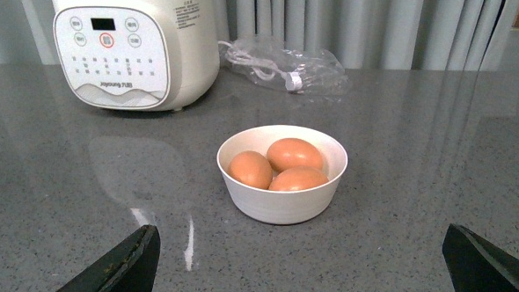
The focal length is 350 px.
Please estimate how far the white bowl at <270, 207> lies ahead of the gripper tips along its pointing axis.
around 152 millimeters
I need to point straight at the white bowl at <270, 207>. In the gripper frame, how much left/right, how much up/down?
left by 5 millimeters, down by 109 millimeters
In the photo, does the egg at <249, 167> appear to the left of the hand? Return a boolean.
true
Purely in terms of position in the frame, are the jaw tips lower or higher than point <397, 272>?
higher
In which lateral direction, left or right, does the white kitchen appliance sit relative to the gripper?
left
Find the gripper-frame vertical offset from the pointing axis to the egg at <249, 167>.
down by 96 millimeters
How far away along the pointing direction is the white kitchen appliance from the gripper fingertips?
around 370 millimeters
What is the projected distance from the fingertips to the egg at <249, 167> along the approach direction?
around 191 millimeters
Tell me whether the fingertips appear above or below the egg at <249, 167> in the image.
below
